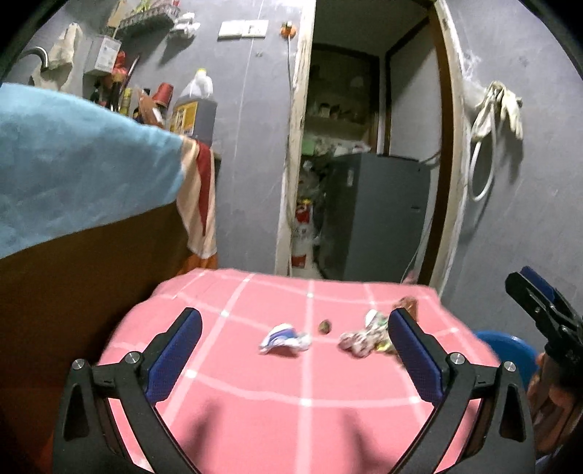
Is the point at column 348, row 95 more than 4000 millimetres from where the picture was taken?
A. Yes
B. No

B

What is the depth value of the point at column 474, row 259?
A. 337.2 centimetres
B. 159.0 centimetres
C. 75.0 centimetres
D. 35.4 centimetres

C

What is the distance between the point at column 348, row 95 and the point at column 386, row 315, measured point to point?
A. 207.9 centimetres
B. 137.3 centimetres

A

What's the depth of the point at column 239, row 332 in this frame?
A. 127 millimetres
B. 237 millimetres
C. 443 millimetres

B

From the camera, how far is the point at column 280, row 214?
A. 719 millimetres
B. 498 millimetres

A

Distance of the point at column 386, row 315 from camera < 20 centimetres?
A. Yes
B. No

B

